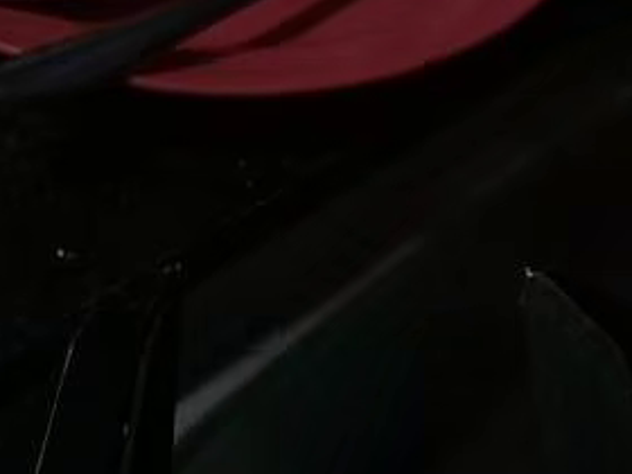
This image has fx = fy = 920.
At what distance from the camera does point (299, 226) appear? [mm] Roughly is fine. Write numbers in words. two hundred sixteen millimetres
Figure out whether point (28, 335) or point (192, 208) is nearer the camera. point (28, 335)
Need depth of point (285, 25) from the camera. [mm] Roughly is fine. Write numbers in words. two hundred thirty-eight millimetres
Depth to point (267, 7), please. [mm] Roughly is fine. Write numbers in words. two hundred forty-one millimetres
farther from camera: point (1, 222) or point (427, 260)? point (427, 260)
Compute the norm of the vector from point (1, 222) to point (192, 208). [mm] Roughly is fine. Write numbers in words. forty-one millimetres
